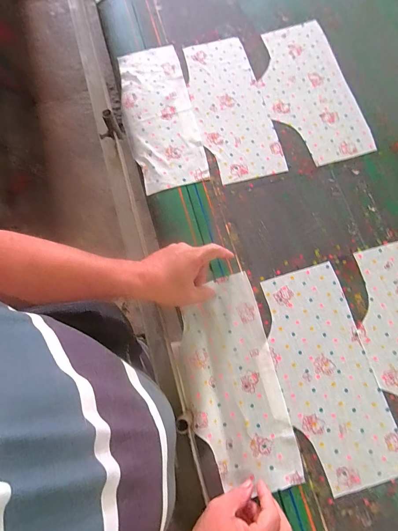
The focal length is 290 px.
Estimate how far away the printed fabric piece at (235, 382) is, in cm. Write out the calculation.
Edge pixels: (211, 281), (273, 492)
Physical size ≈ 34.3 cm
Apparent size = sqrt((273 - 211)^2 + (492 - 281)^2) = 220 px
Depth = focal length * physical size / apparent size = 290 * 34.3 / 220 = 45.2 cm
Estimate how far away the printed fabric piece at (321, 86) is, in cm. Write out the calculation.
Edge pixels: (276, 30), (338, 162)
Physical size ≈ 29.1 cm
Apparent size = sqrt((338 - 276)^2 + (162 - 30)^2) = 146 px
Depth = focal length * physical size / apparent size = 290 * 29.1 / 146 = 57.8 cm
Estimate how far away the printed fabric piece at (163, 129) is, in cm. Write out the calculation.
Edge pixels: (139, 51), (178, 186)
Physical size ≈ 28.0 cm
Apparent size = sqrt((178 - 139)^2 + (186 - 51)^2) = 141 px
Depth = focal length * physical size / apparent size = 290 * 28.0 / 141 = 57.6 cm
